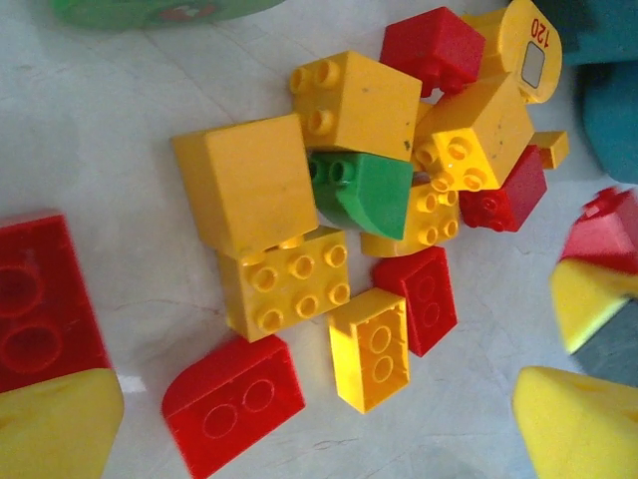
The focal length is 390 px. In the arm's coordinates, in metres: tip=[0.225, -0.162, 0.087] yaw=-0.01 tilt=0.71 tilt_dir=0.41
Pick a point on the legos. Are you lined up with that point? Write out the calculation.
Legos: at (359, 95)
Where the gripper would land if lowered vertically: (199, 308)
Offset right in the image ~ 0.047 m
Offset up in the image ~ 0.075 m
Image right, in the arm's axes = (cos(yaw), sin(yaw)) = (cos(-0.01), sin(-0.01)) = (1.000, -0.010)
Image up, in the arm's axes = (-sin(yaw), cos(yaw)) = (0.010, 1.000)
Move = offset right * image right + offset up * image up = 0.047 * (1.000, -0.010) + 0.075 * (0.010, 1.000) = (0.048, 0.075) m
New position = tip + move = (0.225, -0.162) + (0.048, 0.075) = (0.273, -0.087) m
Distance to move = sqrt(0.048**2 + 0.075**2) = 0.089 m
Lined up (within 0.02 m)? 0.089 >= 0.02, so no
